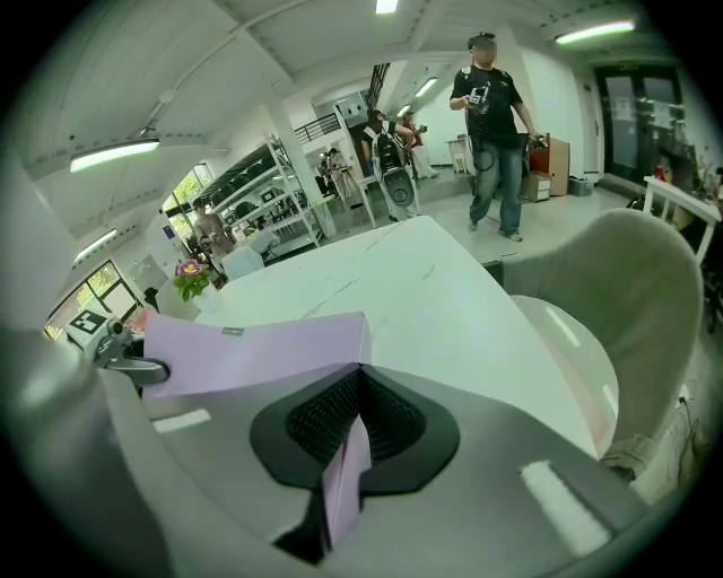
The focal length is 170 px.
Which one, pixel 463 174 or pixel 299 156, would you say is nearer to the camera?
pixel 299 156

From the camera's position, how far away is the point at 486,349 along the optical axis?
0.121m

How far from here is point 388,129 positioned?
4.992 ft

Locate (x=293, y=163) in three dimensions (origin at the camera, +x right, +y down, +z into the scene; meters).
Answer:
(-1.127, -1.916, 2.386)

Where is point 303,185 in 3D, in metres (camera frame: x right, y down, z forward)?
(-0.982, -1.579, 2.588)

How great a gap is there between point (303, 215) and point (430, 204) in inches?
83.94

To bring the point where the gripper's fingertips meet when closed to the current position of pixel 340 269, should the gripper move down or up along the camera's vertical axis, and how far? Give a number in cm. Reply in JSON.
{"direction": "up", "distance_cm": 7.2}

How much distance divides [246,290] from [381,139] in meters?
1.982

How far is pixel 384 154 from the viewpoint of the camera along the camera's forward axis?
1.627m

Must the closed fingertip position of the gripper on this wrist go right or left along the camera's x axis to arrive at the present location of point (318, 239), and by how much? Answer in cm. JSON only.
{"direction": "left", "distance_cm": 78.2}

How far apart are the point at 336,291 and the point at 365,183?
2.425 meters

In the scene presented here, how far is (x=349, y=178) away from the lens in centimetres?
403.6

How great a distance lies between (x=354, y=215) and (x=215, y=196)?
2.540m

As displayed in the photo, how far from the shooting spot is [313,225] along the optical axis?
3.229 metres

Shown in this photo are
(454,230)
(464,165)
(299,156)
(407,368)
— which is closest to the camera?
(407,368)

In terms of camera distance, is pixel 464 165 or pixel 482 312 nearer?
pixel 482 312

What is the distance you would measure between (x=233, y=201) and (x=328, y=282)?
341.3 cm

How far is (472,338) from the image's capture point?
13.4 cm

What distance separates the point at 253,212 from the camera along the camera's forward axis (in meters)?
2.357

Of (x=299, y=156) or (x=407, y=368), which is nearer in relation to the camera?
(x=407, y=368)

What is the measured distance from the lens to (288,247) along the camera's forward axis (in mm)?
2862

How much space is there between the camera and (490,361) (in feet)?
0.366

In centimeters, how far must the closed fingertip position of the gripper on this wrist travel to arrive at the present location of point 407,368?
6.2

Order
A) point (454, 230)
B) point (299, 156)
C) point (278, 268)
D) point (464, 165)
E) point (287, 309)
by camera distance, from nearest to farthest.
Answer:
point (287, 309) < point (278, 268) < point (454, 230) < point (299, 156) < point (464, 165)

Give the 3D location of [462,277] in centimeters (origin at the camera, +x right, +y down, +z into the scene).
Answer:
(12.6, -0.3, 19.5)

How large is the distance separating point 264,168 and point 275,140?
530mm

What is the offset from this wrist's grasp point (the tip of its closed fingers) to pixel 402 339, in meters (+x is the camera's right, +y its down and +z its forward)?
(0.048, 0.007, 0.055)
